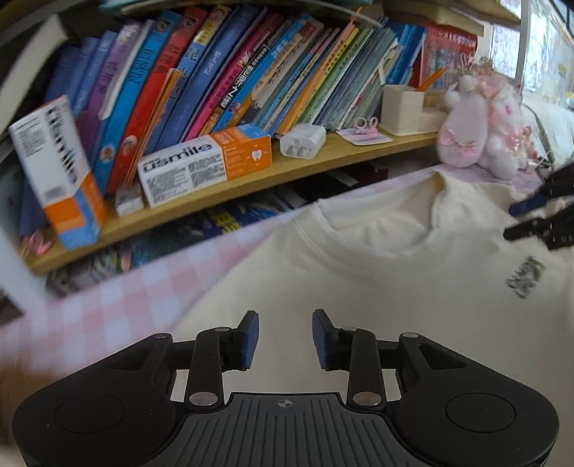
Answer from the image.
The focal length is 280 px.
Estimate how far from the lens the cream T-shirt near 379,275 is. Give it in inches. 9.2 inches
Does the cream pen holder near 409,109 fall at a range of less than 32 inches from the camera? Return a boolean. true
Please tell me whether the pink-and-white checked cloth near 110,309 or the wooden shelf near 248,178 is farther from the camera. the wooden shelf
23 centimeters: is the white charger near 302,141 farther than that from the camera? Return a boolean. true
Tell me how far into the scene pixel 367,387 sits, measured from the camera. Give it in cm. 6.2 centimeters
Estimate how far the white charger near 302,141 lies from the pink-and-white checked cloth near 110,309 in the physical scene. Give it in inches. 10.9 inches
